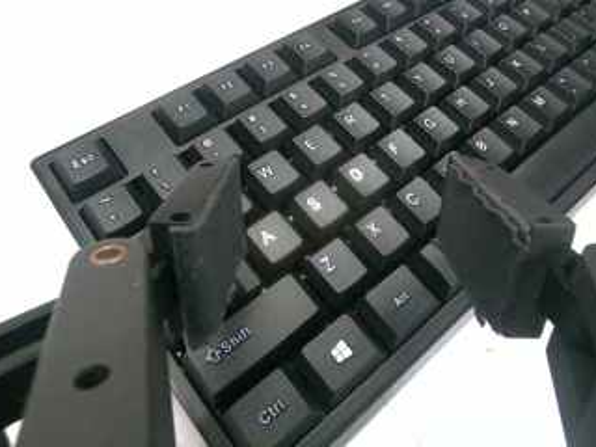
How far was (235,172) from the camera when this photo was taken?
0.101 metres

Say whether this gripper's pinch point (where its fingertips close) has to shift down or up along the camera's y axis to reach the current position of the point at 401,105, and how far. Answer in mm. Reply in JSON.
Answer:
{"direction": "up", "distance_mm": 40}

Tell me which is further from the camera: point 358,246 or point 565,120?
point 565,120

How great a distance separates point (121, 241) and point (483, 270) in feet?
0.237

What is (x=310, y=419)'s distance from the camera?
104mm

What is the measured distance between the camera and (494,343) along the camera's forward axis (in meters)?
0.130

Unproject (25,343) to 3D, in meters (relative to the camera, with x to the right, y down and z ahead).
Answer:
(-0.046, 0.020, 0.070)

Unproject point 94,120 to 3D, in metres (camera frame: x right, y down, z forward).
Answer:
(-0.083, -0.042, 0.167)

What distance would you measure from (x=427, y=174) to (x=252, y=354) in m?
0.084

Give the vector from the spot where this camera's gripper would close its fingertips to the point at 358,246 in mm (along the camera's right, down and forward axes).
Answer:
(10, 12, 21)

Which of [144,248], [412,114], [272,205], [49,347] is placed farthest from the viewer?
[412,114]

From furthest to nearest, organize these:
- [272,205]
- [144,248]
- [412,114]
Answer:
1. [412,114]
2. [272,205]
3. [144,248]

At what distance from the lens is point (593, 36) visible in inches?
7.12

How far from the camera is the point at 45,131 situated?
0.536 feet

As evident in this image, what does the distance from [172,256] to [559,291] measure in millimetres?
70

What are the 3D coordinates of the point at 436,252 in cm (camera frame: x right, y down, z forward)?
(4.4, 0.9, 12.6)

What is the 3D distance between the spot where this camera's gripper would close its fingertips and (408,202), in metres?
0.037

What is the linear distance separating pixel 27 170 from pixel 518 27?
21.4 centimetres

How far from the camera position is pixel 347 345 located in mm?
111

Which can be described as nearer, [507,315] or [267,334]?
[507,315]

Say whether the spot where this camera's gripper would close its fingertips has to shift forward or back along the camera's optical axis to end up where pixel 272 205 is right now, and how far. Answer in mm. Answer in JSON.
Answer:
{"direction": "forward", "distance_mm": 25}

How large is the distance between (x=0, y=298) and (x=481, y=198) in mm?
144

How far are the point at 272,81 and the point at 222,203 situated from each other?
8.2cm

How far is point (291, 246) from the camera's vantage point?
4.84 inches

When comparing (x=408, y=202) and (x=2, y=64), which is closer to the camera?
(x=408, y=202)

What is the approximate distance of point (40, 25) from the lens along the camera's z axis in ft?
0.633

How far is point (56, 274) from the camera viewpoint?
0.446 feet
